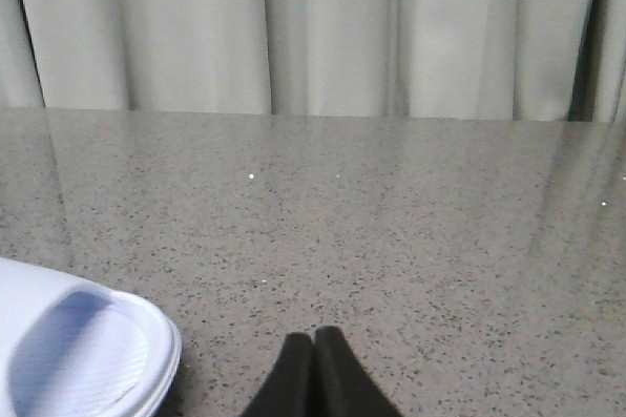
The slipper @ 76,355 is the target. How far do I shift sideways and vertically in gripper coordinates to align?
9.3 cm left, then 4.7 cm down
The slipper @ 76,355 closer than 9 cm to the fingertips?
no
